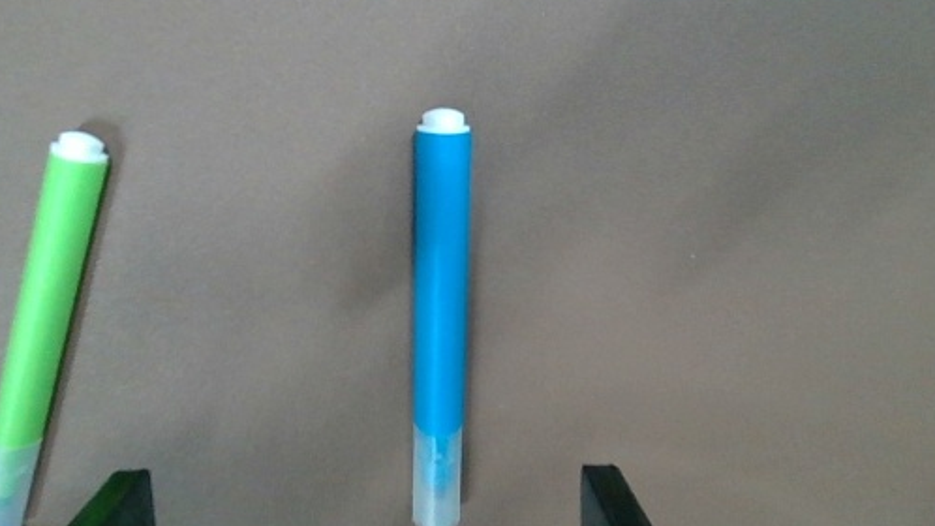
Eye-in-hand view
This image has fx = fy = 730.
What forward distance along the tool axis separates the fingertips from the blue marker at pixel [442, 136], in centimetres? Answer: 4.7 cm.
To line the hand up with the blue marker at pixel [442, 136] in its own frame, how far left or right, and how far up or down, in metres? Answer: The gripper should go 0.019 m to the right and 0.077 m up.
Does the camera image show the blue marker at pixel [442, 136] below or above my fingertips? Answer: In the camera image, the blue marker at pixel [442, 136] is above the fingertips.
